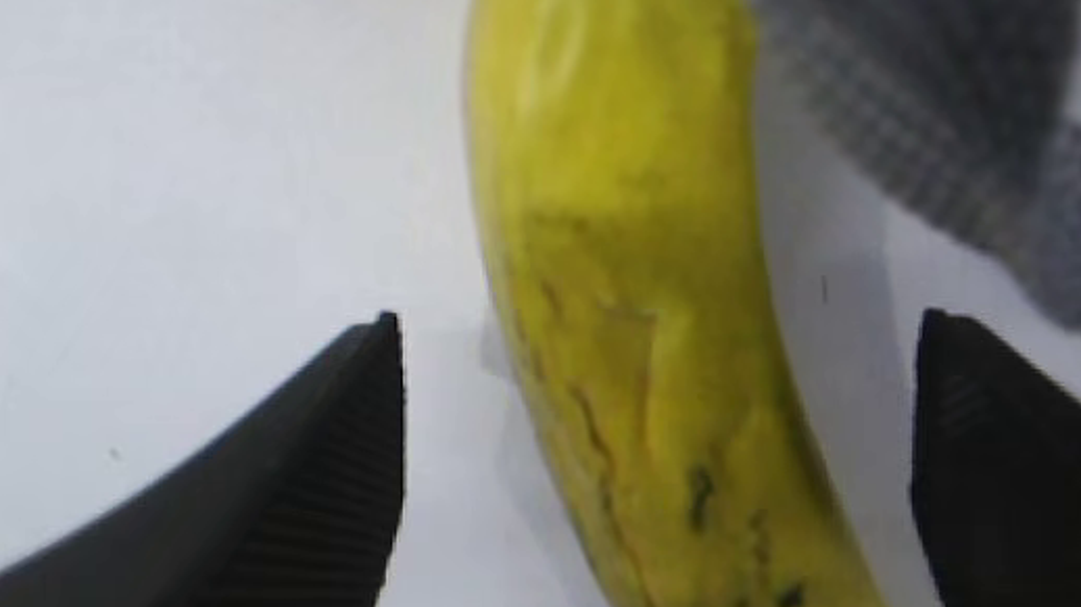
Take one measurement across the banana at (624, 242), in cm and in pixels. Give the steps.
Physical size ≈ 3.2 cm
Endpoints: (491, 279), (757, 207)
Apparent size = √((757 - 491)² + (279 - 207)²) = 276 px
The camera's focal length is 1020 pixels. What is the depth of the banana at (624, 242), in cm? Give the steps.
Distance = focal length × physical size / apparent size = 1020 × 3.2 / 276 = 11.8 cm
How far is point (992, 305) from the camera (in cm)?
16.8
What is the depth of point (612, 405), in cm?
11.8
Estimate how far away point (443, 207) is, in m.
0.15
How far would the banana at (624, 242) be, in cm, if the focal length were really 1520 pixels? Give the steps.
Distance = focal length × physical size / apparent size = 1520 × 3.2 / 276 = 17.6 cm
